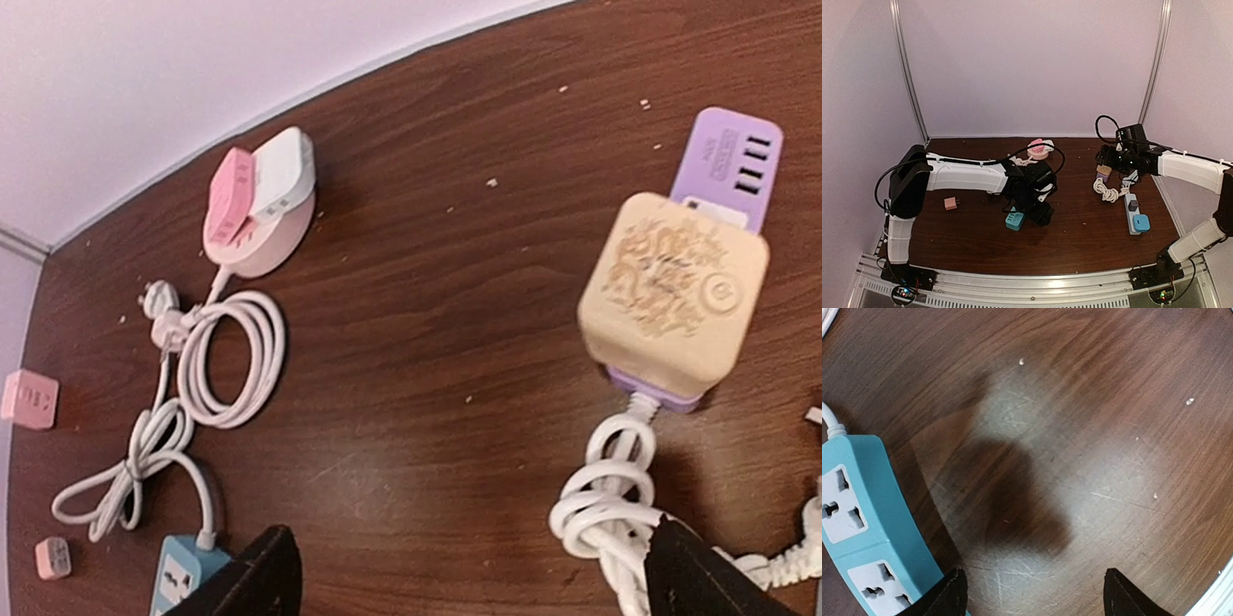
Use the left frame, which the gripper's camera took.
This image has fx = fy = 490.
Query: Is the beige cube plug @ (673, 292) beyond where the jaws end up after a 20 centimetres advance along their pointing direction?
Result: no
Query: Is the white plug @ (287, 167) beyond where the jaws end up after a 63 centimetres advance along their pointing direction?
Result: no
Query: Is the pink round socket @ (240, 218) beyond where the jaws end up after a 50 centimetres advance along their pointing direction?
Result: no
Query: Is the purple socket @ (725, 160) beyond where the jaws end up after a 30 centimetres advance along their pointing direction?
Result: no
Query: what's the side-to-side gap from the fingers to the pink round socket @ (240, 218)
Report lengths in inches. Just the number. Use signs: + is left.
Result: +6.5
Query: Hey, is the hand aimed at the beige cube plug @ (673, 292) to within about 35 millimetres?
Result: no
